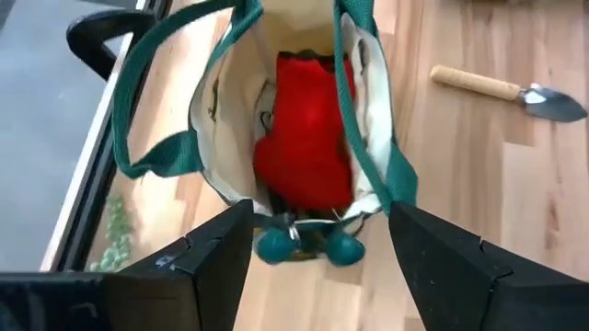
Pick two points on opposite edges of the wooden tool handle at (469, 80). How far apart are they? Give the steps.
Actual span: about 9.6 cm
Edge pixels: (430, 71), (518, 93)
Span in the image = sqrt((518 - 430)^2 + (93 - 71)^2) = 91 px
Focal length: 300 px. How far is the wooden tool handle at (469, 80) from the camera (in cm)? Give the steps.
Depth = focal length * actual span / span in the image = 300 * 9.6 / 91 = 31.6 cm
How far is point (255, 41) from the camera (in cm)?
24.3
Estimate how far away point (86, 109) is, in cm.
121.7
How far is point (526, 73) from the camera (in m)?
0.34
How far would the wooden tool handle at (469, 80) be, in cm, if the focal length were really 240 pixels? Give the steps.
Depth = focal length * actual span / span in the image = 240 * 9.6 / 91 = 25.3 cm
